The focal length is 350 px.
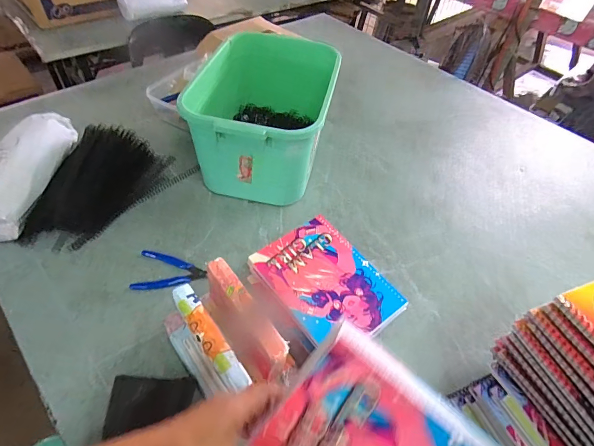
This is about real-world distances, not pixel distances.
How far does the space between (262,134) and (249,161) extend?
8.8 cm

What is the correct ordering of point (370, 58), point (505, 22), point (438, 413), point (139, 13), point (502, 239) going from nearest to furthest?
point (438, 413) < point (502, 239) < point (370, 58) < point (139, 13) < point (505, 22)

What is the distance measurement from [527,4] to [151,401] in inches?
85.14

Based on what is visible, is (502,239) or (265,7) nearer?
(502,239)

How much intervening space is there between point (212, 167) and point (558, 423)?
1.955 ft

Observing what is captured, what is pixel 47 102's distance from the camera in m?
0.946

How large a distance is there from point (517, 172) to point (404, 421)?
0.752m

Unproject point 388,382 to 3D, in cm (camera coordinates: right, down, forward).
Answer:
(7.3, 12.7, 27.6)

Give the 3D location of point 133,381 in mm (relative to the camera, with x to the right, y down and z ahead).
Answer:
(-207, 200, 439)

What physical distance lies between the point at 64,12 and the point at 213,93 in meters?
1.332

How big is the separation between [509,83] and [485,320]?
2127mm

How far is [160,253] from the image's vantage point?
1.958 feet

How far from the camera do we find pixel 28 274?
555 millimetres

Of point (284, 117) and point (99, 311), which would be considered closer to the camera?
point (99, 311)

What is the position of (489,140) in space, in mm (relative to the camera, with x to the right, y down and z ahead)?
(496, -211, 892)

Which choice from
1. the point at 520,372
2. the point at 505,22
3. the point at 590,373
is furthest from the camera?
the point at 505,22

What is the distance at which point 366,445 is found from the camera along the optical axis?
0.278m

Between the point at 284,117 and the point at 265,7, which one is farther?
the point at 265,7

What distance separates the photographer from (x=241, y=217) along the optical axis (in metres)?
0.660

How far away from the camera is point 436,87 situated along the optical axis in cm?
106.0

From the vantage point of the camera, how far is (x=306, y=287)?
0.505 metres

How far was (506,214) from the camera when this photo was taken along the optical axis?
72.0cm

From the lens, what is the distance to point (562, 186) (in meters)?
0.799
